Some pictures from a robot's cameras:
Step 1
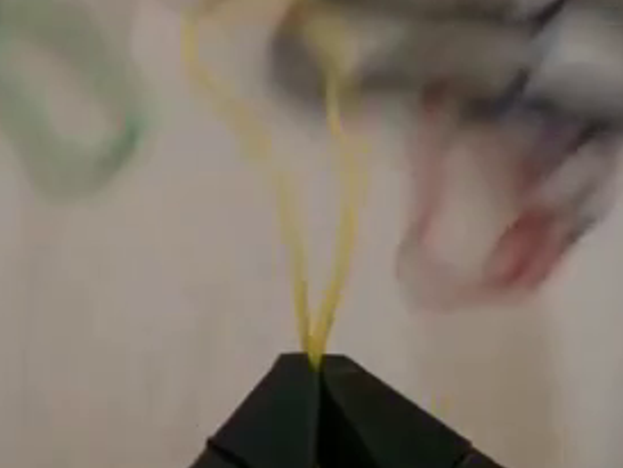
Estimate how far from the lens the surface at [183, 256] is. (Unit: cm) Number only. 23.3
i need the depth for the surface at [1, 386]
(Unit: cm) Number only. 20.6
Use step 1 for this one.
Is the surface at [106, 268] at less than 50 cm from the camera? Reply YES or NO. YES
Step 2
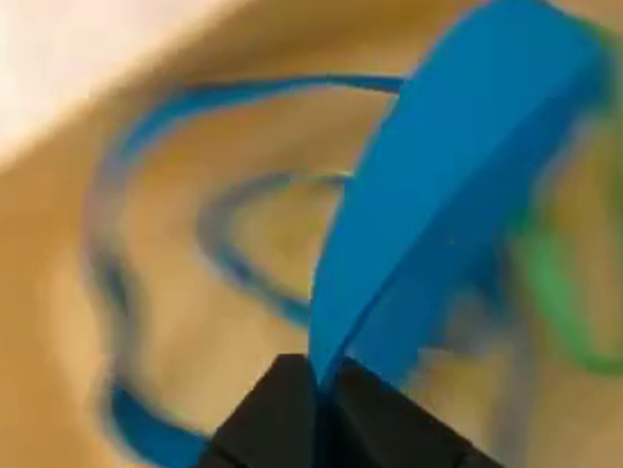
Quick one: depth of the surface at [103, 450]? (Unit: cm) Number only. 20.1
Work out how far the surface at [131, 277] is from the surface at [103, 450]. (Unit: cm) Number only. 5.0
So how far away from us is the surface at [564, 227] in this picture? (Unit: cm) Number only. 16.2
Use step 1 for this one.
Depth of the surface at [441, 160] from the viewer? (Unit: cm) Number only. 26.6
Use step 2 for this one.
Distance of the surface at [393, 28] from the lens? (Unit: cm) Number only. 16.4
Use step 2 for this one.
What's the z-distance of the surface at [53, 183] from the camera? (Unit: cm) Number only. 17.8
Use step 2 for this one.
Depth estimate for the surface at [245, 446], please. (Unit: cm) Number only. 7.4
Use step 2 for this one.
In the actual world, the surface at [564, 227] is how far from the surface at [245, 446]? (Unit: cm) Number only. 10.8
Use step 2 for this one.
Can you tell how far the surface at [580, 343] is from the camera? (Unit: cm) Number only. 16.0
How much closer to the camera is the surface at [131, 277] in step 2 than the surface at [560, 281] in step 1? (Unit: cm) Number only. 5.7
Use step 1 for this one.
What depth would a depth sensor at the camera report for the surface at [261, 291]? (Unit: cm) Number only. 23.4
